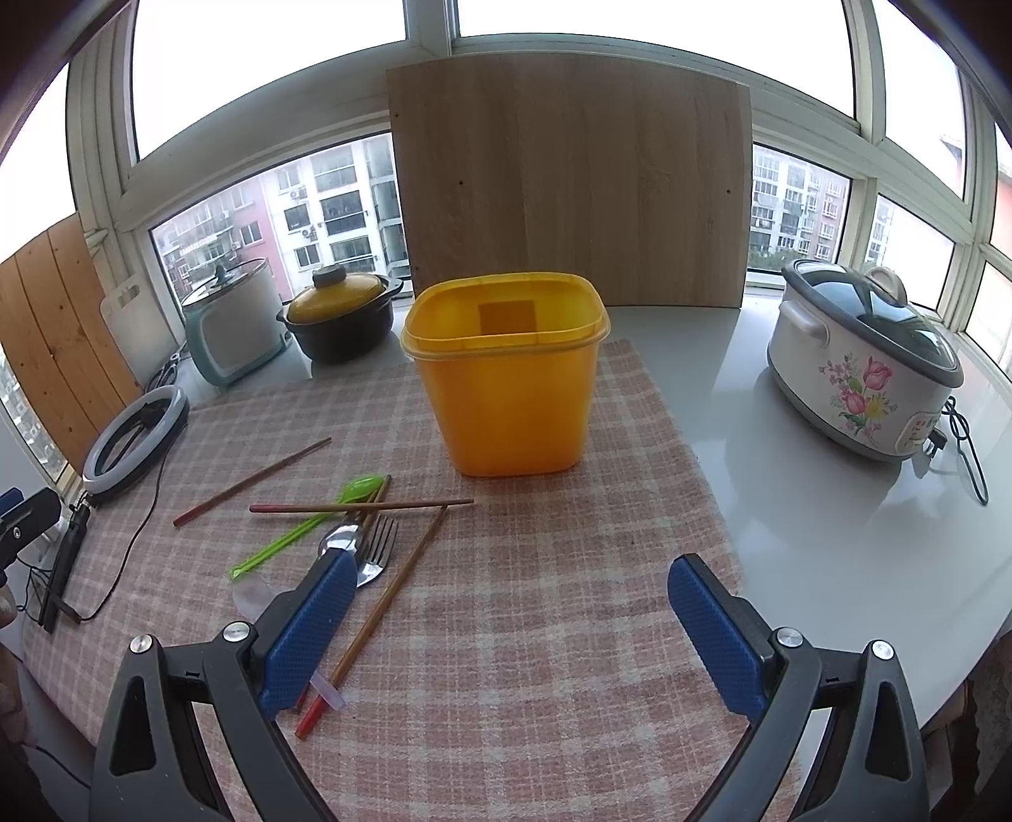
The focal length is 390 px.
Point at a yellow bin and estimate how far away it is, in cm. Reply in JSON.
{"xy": [504, 349], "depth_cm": 23.3}
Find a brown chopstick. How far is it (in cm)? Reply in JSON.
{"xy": [229, 492], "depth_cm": 33.8}
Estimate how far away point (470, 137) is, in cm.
41.2
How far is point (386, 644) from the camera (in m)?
0.236
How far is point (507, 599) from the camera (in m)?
0.258
